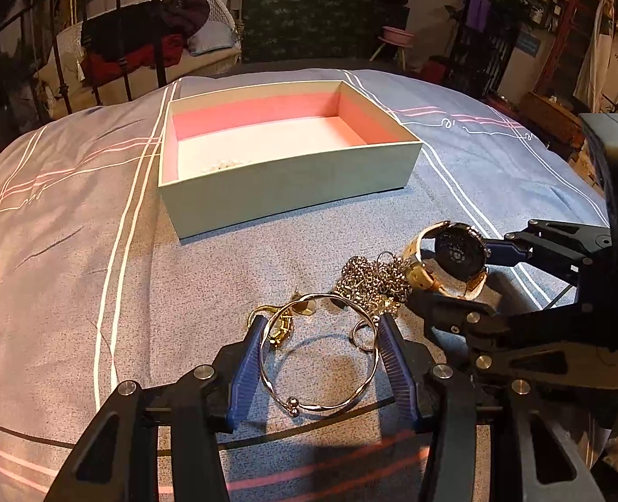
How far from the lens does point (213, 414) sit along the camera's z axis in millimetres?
62

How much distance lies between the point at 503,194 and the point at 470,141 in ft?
0.38

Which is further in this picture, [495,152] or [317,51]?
[317,51]

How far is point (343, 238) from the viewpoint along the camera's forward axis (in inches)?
7.58

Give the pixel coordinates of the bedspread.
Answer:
[79,262]

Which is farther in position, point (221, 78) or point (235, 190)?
point (221, 78)

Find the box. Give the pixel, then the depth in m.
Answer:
[289,190], 0.190 m

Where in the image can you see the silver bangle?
(320, 356)

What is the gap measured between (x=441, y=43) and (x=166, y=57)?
2653 millimetres

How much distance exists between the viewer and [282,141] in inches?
10.53

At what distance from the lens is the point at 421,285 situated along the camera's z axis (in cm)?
15.1

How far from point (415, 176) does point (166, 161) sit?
226 millimetres

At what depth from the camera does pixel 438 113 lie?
35.5 centimetres

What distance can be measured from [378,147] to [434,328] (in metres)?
0.13

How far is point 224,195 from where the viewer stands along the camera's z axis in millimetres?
171

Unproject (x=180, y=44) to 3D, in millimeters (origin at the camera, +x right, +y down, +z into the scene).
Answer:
(-709, -1103, 1039)

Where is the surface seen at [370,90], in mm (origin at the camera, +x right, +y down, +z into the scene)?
(99, -266, 391)

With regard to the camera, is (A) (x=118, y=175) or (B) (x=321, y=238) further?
(A) (x=118, y=175)

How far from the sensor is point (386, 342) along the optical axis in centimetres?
10.1

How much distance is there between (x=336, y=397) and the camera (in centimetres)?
12.3
